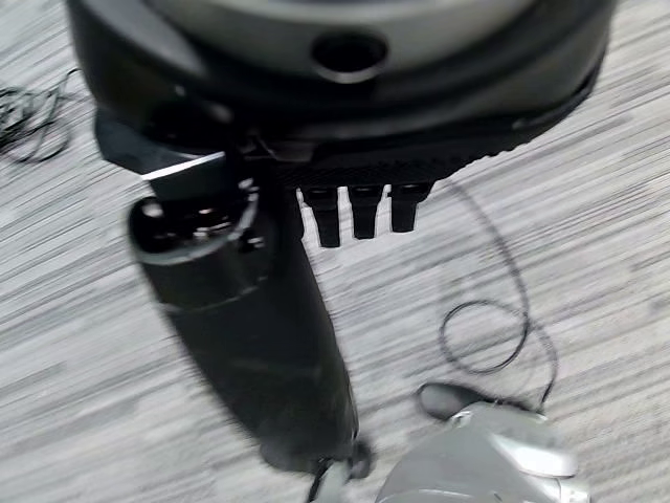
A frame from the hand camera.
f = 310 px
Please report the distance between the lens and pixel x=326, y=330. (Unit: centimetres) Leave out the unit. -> 8
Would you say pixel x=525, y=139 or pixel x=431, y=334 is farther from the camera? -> pixel x=431, y=334
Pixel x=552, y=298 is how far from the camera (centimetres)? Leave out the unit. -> 59
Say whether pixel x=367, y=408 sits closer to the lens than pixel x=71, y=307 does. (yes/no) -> Yes
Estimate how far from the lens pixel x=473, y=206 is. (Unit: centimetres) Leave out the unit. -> 64
